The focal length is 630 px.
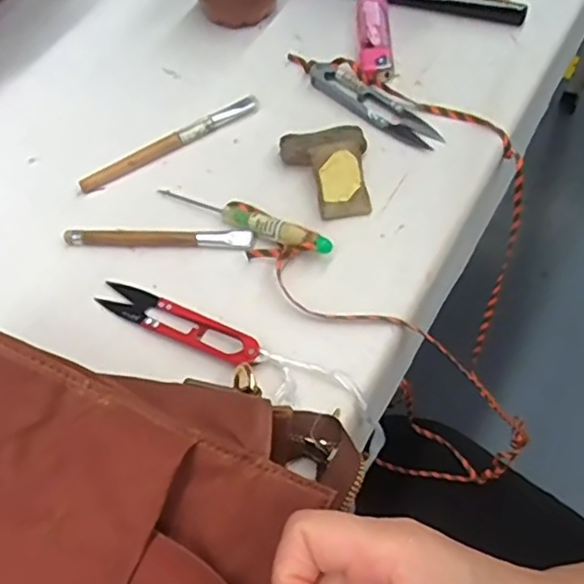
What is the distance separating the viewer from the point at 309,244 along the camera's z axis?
0.362 metres

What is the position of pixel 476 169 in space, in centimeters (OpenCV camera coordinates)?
(11.6, -7.5, 41.0)

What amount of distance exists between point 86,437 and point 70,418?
0.42 inches

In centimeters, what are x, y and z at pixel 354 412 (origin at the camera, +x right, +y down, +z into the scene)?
(3.2, 6.3, 32.0)

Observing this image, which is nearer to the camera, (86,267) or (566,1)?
(86,267)

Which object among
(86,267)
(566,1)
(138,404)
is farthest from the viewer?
(566,1)

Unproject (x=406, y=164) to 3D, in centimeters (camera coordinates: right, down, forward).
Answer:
(7.2, -7.8, 41.0)

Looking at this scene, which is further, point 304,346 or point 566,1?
point 566,1

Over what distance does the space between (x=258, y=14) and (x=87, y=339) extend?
10.91 inches

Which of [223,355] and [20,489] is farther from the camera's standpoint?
[223,355]

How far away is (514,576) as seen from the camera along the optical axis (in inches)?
8.80

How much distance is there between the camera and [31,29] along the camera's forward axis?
49.8cm

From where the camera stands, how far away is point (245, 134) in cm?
43.1

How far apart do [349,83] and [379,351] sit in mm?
200

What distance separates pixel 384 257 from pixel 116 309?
0.509 feet

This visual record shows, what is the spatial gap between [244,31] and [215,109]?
0.078 metres

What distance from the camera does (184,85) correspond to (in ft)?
1.515

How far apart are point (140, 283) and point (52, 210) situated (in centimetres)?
8.3

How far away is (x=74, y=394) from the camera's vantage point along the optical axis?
25.4 centimetres

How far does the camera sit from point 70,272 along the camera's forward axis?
0.373 metres

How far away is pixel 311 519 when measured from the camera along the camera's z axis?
0.751ft

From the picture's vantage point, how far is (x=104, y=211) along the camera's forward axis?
0.397m

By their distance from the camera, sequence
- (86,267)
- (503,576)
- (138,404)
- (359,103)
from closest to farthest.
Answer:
(503,576), (138,404), (86,267), (359,103)
